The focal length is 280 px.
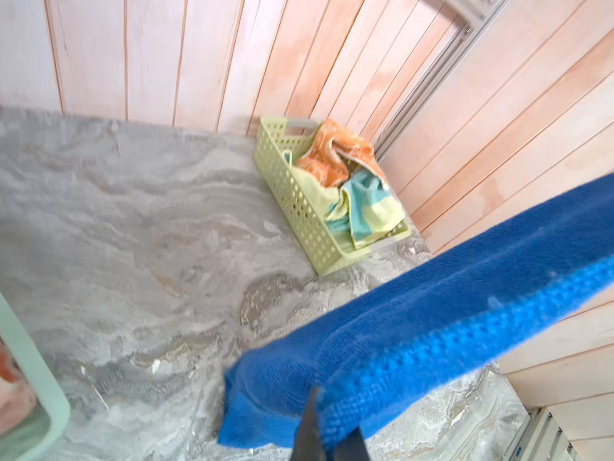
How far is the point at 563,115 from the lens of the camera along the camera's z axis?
1.703 feet

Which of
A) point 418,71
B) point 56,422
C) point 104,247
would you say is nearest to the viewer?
point 56,422

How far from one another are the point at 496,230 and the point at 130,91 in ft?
1.76

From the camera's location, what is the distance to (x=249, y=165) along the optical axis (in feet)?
1.83

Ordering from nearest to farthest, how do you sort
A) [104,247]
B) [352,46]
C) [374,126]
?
[104,247] → [352,46] → [374,126]

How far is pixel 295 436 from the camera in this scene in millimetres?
72

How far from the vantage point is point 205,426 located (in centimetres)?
30.6

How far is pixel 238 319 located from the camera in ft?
1.26

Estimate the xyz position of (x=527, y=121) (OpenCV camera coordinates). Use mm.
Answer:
(469, -216, 565)

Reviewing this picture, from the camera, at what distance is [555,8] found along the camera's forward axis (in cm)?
51.3

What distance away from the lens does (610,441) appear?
1.627 ft

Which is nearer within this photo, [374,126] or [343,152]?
[343,152]

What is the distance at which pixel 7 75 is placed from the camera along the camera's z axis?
1.288 feet

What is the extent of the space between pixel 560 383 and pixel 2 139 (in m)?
1.03

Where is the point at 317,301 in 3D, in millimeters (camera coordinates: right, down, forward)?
(18, 109, 457)

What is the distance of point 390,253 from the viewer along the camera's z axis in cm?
61.1

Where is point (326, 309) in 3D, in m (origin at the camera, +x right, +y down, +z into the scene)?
(0.033, 0.123, 0.455)

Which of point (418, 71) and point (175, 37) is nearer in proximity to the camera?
point (175, 37)

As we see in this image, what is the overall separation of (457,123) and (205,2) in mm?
579

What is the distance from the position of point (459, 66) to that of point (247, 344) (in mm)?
733

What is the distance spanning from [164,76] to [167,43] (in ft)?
0.15

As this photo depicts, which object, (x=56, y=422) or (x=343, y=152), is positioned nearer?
(x=56, y=422)

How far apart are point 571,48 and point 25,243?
89.1 centimetres
